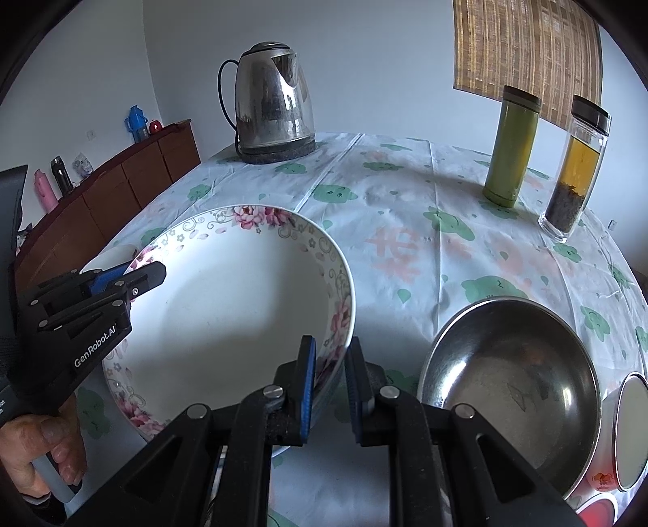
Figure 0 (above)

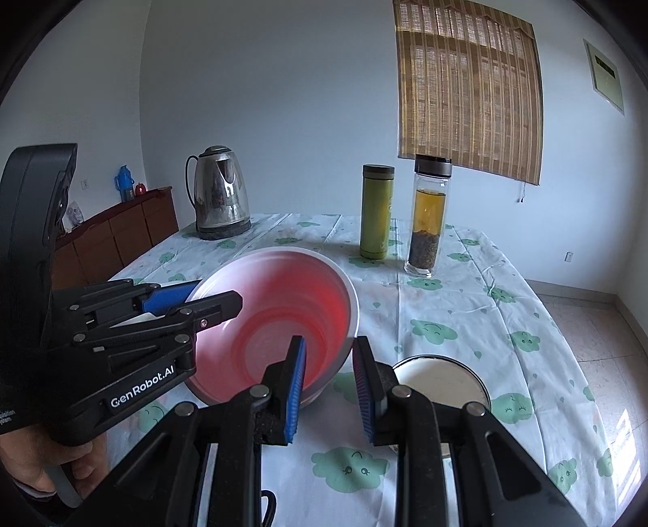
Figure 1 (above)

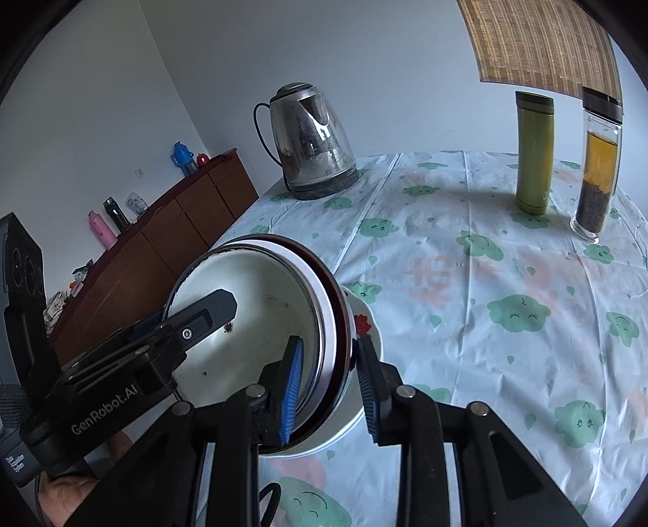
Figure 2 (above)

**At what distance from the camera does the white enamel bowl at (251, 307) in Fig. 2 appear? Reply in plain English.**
16.3 cm or so.

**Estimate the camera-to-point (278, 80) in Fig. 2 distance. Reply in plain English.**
Estimated at 140.3 cm.

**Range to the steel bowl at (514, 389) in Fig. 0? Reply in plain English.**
11.3 cm, roughly.

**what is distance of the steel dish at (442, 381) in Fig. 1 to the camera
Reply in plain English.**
Its depth is about 21.3 cm.

